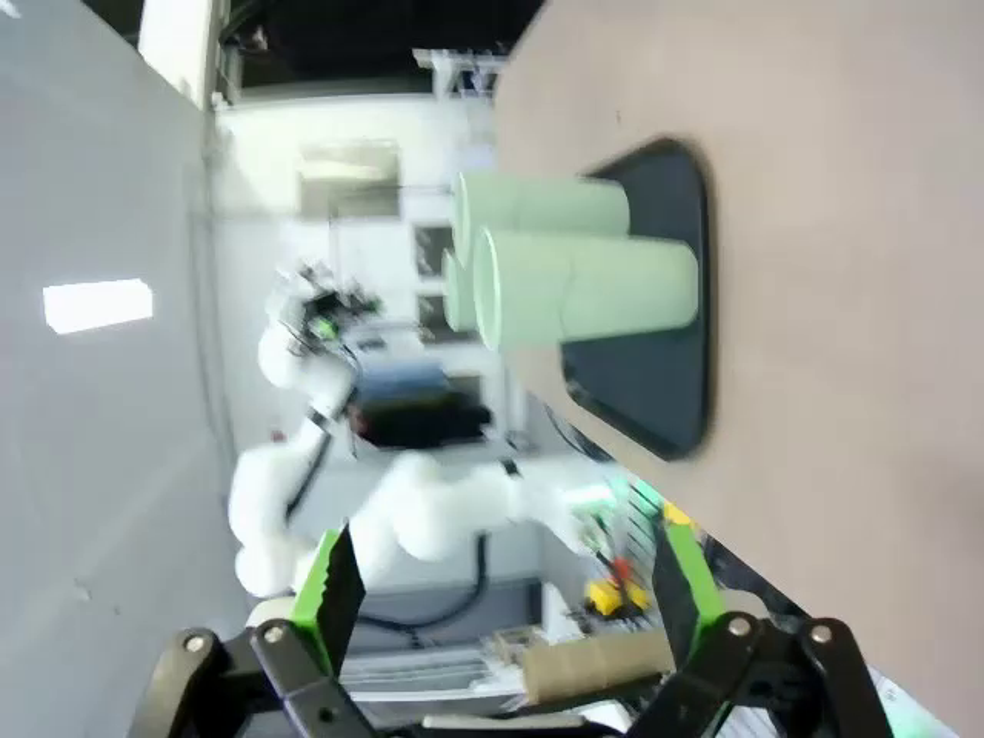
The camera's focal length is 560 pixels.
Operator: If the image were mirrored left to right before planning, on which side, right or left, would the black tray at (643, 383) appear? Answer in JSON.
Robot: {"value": "left"}
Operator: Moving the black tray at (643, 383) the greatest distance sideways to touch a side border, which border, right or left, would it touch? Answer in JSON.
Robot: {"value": "left"}
